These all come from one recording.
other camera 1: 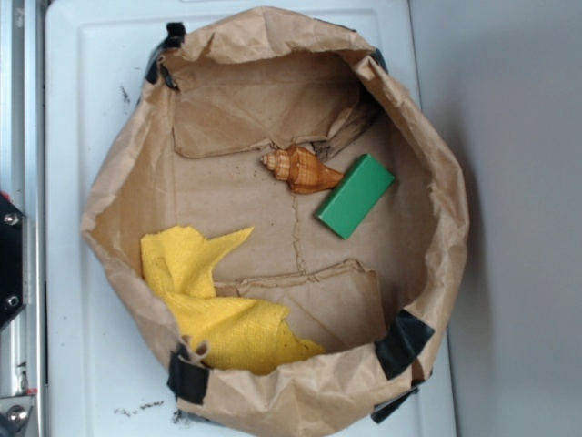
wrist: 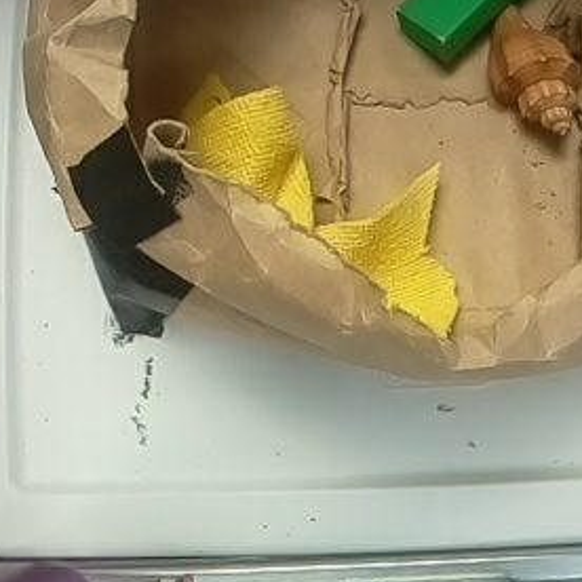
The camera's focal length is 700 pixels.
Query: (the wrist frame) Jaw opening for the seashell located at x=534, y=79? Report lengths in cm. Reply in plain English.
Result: Measured across, the seashell located at x=534, y=79 comes to 3.2 cm.
